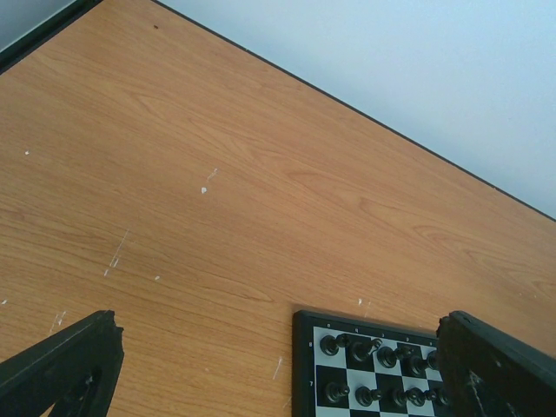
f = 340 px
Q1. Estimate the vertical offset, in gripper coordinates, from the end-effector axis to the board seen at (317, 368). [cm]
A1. 17.3 cm down

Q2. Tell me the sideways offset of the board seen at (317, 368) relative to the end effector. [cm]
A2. 3.3 cm right

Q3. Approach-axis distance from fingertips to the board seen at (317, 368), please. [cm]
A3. about 13.5 cm

